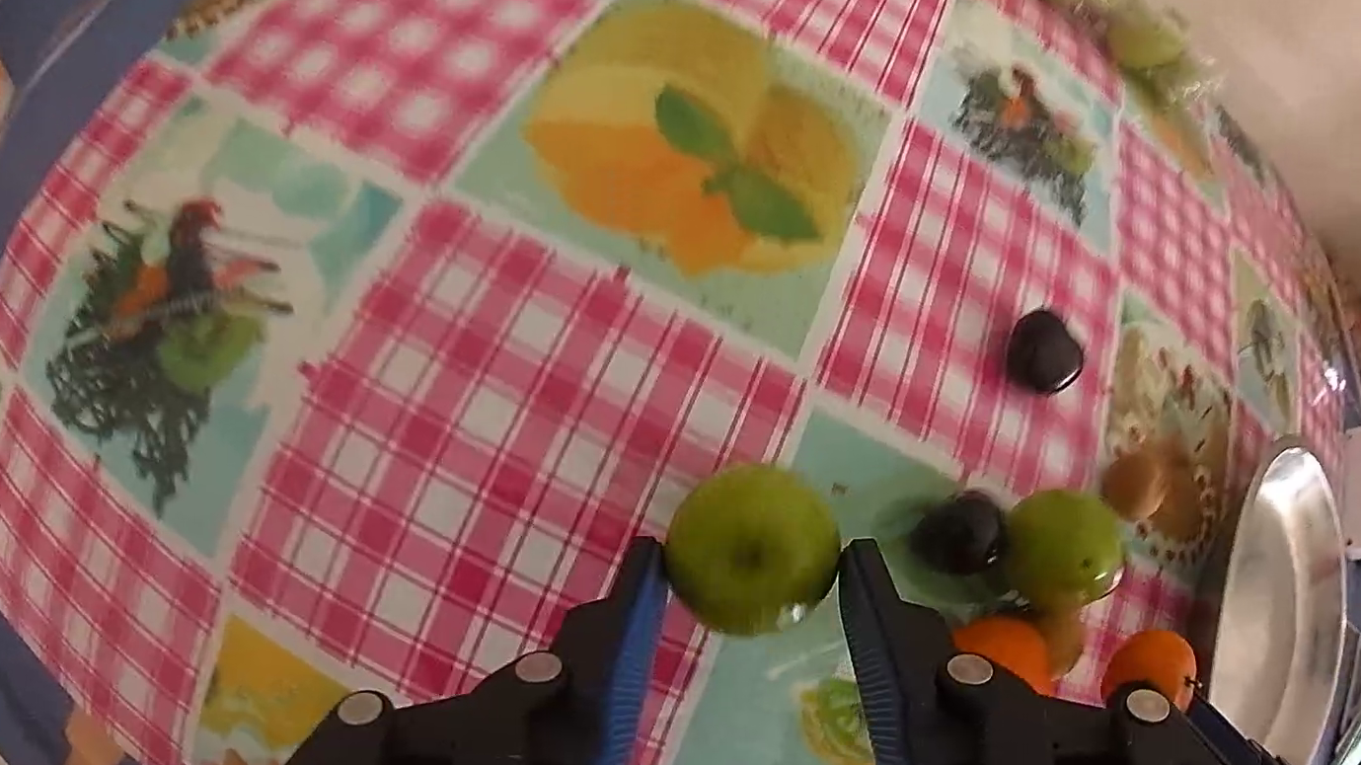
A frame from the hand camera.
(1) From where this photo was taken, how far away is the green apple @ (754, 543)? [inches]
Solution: 4 inches
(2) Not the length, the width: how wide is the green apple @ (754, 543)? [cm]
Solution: 3 centimetres
